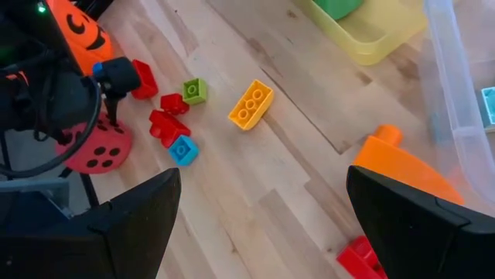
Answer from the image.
Operator: Locate the pink-red die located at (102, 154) relative to the gripper fingertips. Express the answer as x, y, z in cm on the camera axes x right, y down, z forward.
Robot: (-23.6, 0.7, 28.6)
